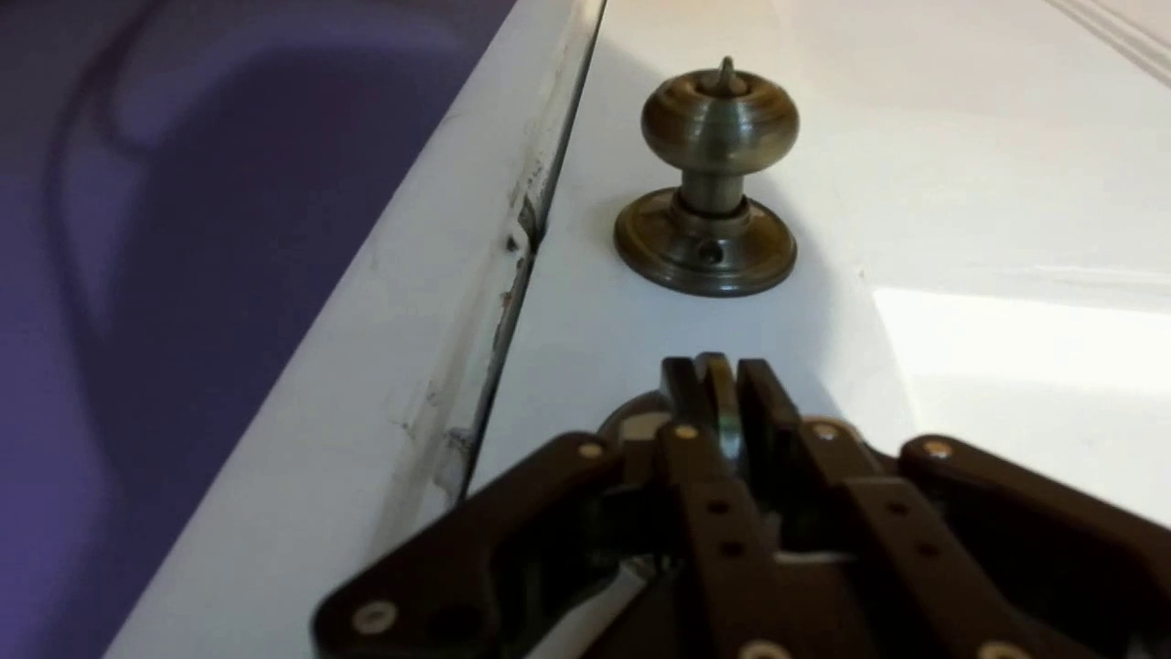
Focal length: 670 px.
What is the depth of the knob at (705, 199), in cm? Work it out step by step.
Real span ≈ 7.4 cm
Edges: (704, 295), (708, 70)
Span in pixels = sqrt((708 - 704)^2 + (295 - 70)^2) = 225 px
Distance = focal length * real span / span in pixels = 670 * 7.4 / 225 = 22.0 cm
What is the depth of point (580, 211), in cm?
27.1
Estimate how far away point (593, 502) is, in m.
0.114
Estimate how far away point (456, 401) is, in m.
0.184
